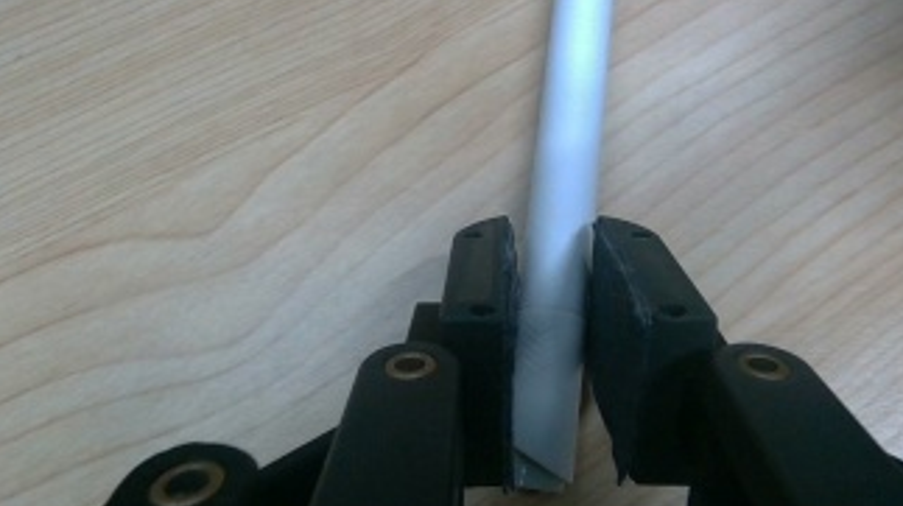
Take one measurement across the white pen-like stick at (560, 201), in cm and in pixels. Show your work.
Real size ≈ 1.0 cm
Edges: (531, 199), (592, 205)
Size in pixels = √((592 − 531)² + (205 − 199)²) = 61 px
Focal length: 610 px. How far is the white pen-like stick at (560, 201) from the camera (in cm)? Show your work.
Depth = focal length × real size ÷ size in pixels = 610 × 1.0 ÷ 61 = 10.0 cm
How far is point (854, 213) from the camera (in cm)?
11.6
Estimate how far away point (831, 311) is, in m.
0.110
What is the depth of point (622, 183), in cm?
12.2
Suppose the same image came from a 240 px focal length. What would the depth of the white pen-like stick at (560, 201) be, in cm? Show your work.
Depth = focal length × real size ÷ size in pixels = 240 × 1.0 ÷ 61 = 3.9 cm
